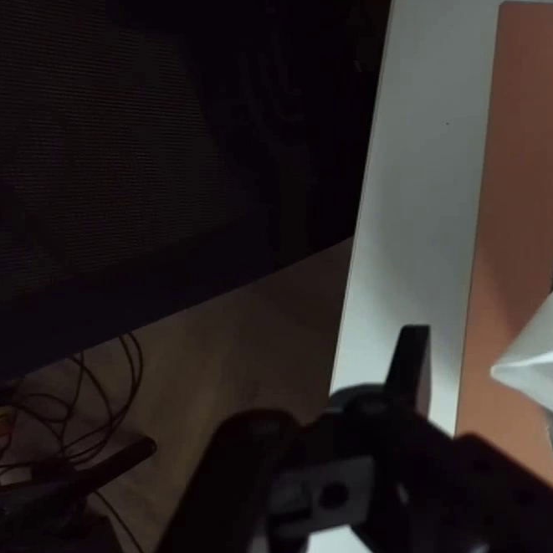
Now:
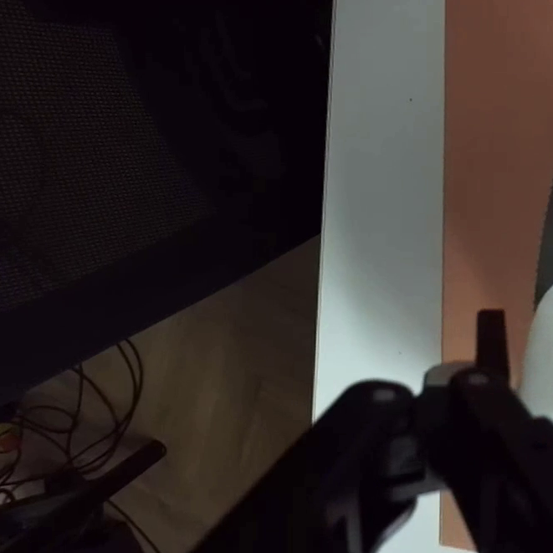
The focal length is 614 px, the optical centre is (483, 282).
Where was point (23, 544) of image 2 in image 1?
[8, 527]
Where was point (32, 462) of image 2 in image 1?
[21, 449]
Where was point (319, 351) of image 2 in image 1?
[340, 343]
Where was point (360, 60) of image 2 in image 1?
[405, 86]
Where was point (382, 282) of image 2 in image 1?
[405, 284]
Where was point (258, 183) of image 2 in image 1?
[296, 188]
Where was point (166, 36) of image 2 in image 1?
[228, 50]
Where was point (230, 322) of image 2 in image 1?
[234, 326]
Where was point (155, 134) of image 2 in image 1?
[210, 136]
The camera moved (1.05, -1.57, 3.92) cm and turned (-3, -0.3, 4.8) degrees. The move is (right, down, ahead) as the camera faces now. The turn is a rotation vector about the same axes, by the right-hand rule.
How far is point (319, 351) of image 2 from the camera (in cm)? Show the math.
Same point in image 1: (340, 343)
Lens distortion: small
With the camera's turn undone = (340, 343) rotated by (3, 0.3, -4.8) degrees = (348, 322)
Shift in x = 348 - 319 = 29 px
Pixels from centre = 348 - 483 = -135 px
Depth = (focal length · move right - pixels from centre · move ahead) / shift = (614 · 1.05 - (-135) · 3.92) / 29 = (644.7 - (-529.2)) / 29 = 1173.9 / 29 = 40.5 cm
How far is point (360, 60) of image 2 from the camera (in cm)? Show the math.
Same point in image 1: (405, 86)
Lens distortion: small
With the camera's turn undone = (405, 86) rotated by (3, 0.3, -4.8) degrees = (389, 57)
Shift in x = 389 - 360 = 29 px
Pixels from centre = 389 - 483 = -94 px
Depth = (focal length · move right - pixels from centre · move ahead) / shift = (614 · 1.05 - (-94) · 3.92) / 29 = (644.7 - (-368.48)) / 29 = 1013.18 / 29 = 34.9 cm
